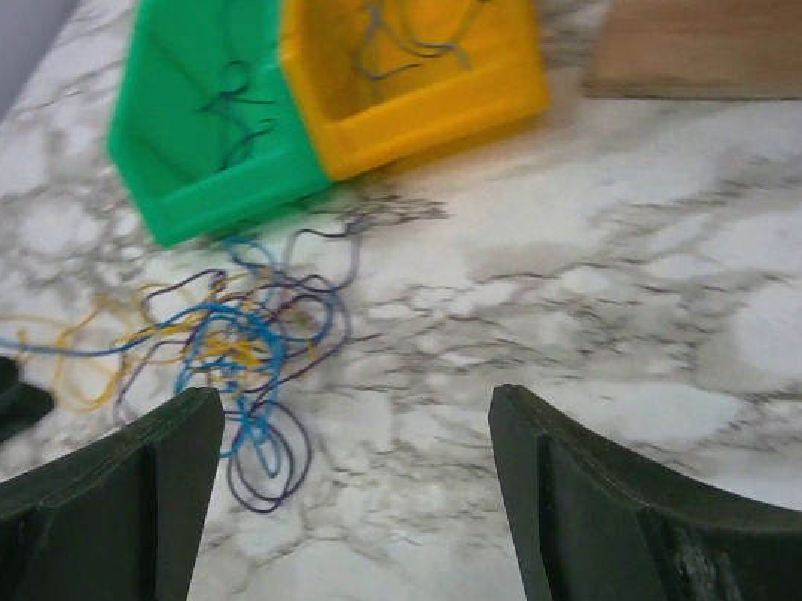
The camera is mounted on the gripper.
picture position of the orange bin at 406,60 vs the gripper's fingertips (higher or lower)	Higher
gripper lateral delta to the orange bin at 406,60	Right 2.6 centimetres
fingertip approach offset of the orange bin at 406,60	28.6 centimetres
